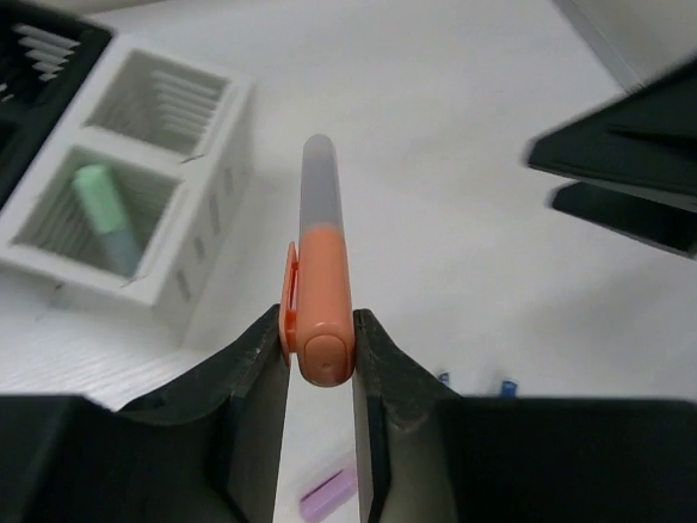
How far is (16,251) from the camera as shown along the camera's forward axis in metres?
0.267

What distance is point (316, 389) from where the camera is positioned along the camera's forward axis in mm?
399

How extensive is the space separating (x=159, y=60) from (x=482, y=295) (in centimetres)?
35.1

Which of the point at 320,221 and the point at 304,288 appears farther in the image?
the point at 320,221

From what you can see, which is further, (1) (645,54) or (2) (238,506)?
(1) (645,54)

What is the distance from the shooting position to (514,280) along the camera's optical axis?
1.569 feet

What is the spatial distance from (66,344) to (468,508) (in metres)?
0.418

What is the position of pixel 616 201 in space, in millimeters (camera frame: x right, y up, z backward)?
(157, 35, -274)

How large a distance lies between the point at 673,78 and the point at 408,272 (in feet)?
0.961

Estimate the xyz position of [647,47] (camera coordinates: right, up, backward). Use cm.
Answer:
(43.0, 30.8, -67.3)

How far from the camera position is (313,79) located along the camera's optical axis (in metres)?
0.526

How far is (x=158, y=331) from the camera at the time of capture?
0.390 meters

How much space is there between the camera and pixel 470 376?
430 millimetres

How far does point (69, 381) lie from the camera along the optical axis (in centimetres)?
36.2

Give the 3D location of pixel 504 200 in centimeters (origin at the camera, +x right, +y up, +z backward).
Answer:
(17.0, 6.7, -51.4)

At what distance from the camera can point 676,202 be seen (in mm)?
188

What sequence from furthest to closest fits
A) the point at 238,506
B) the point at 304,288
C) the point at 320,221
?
the point at 320,221, the point at 304,288, the point at 238,506

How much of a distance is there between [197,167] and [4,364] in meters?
0.227

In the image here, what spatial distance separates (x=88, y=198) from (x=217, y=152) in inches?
3.59

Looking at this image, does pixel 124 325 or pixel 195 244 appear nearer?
pixel 195 244

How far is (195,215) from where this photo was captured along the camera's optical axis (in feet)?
1.004

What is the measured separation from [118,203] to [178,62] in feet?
0.371

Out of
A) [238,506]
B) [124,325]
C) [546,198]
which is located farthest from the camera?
[546,198]
